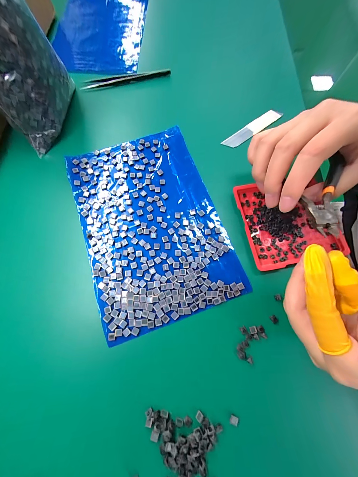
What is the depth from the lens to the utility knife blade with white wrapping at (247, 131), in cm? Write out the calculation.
Opposite edges: (226, 146), (277, 112)
Actual size parallel to the image plane ≈ 8.5 cm
Apparent size = √((277 − 226)² + (146 − 112)²) = 61 px
Focal length ≈ 190 px
Depth = focal length × actual size ÷ apparent size = 190 × 8.5 ÷ 61 = 26.5 cm
